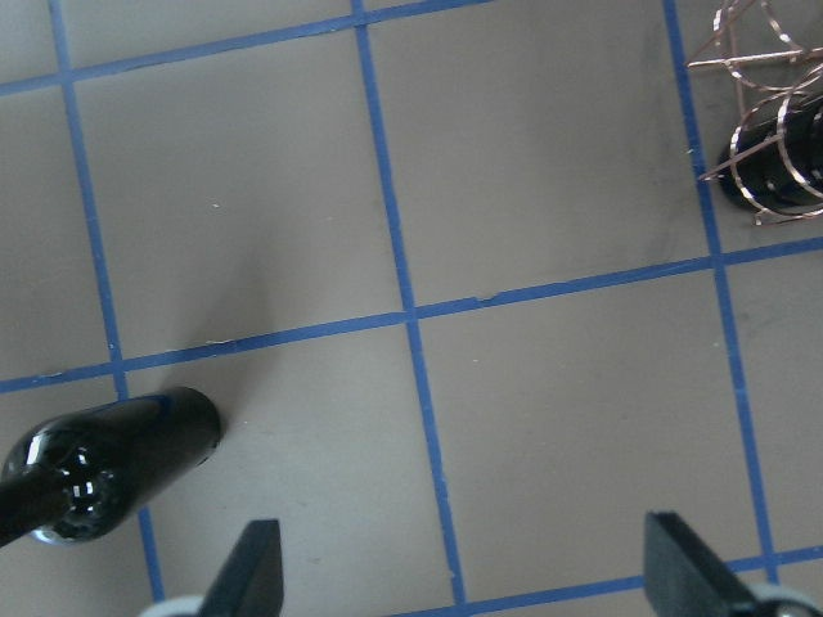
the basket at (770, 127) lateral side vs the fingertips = right
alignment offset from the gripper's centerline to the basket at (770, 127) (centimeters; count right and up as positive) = [24, 16]
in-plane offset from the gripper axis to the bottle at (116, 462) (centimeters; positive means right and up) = [-17, -4]
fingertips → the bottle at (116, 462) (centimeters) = 23
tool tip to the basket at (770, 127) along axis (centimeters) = 28
